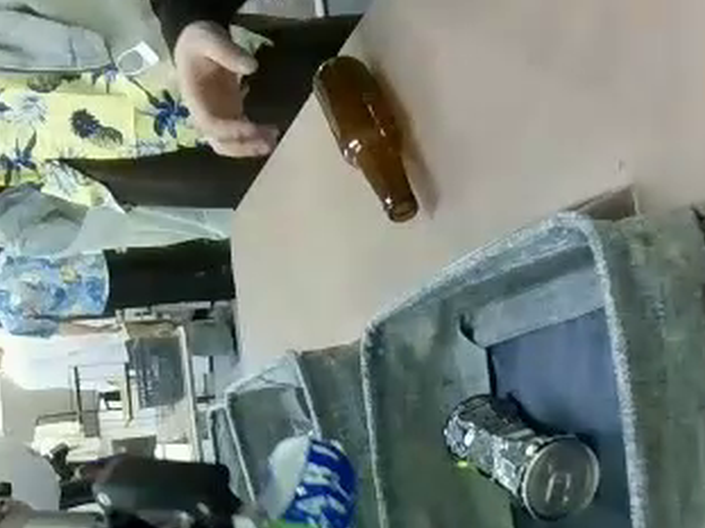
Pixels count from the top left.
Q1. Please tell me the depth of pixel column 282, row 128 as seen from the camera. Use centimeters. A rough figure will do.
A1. 137cm

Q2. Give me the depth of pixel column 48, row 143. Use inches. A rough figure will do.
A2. 53in

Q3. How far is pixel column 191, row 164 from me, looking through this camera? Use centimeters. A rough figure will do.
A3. 139cm

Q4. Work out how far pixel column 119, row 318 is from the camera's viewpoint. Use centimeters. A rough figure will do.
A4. 459cm

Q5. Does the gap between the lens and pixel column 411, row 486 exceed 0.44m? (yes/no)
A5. yes

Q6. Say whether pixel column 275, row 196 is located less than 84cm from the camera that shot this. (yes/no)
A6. no

